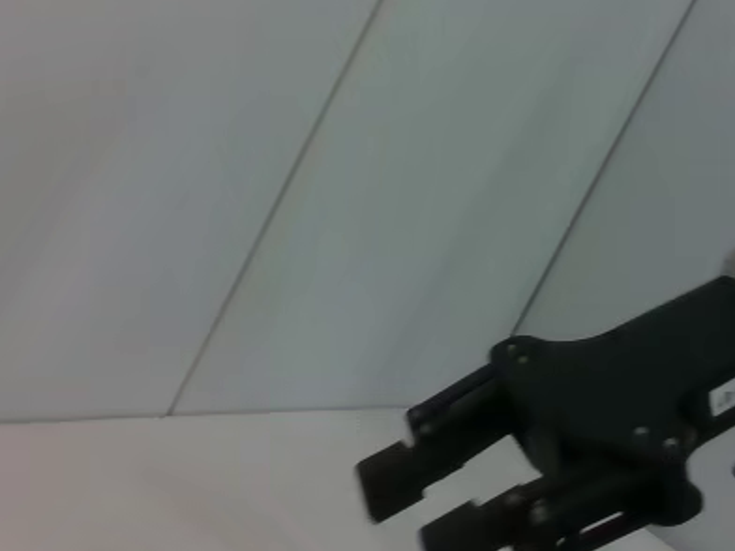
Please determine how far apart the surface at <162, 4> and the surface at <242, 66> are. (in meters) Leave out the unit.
0.063
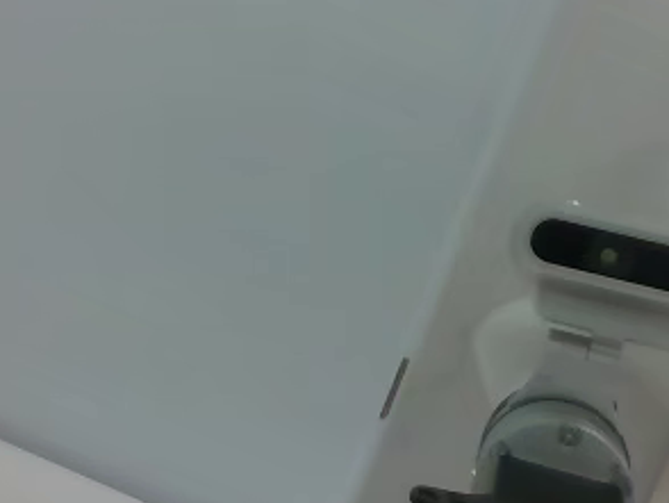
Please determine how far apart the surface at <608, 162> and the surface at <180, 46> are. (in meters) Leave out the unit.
1.260
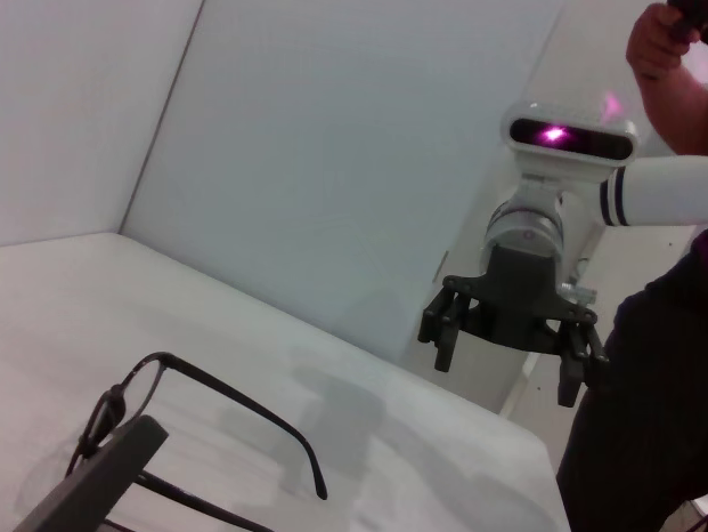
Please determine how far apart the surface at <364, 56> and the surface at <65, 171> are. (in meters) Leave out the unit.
0.353
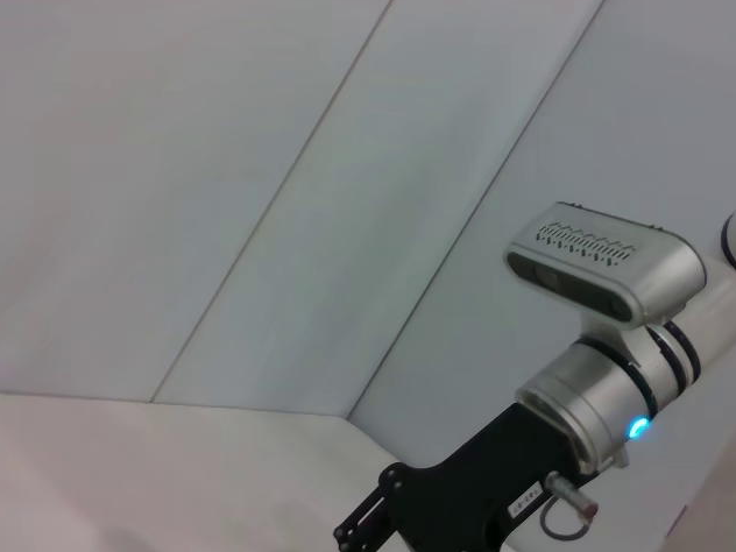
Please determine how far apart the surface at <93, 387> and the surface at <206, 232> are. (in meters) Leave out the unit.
0.144
